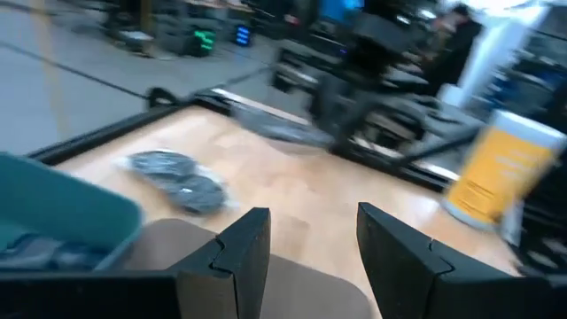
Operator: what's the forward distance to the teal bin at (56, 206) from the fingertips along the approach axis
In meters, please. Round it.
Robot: 0.14 meters
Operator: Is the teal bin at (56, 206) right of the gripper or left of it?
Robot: left
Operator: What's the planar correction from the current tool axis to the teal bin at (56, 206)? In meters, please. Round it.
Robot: 0.23 meters left, then 0.08 meters down
